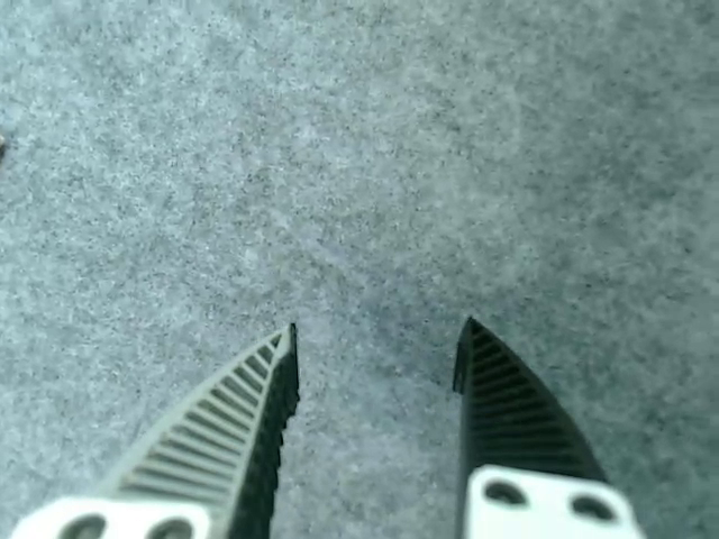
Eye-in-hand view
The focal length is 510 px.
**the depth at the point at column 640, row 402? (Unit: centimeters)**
15.1 cm.

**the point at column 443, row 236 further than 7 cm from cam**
Yes.

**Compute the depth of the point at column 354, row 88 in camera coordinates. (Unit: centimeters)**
15.4 cm.

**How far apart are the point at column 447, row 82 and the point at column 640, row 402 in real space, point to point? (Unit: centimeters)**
11.1 cm.

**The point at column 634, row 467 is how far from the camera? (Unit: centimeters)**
15.1 cm.

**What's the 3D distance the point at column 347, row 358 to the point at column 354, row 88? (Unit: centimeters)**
8.2 cm.

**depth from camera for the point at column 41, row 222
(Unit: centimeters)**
16.1 cm.

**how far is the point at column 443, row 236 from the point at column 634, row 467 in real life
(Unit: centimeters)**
8.9 cm.

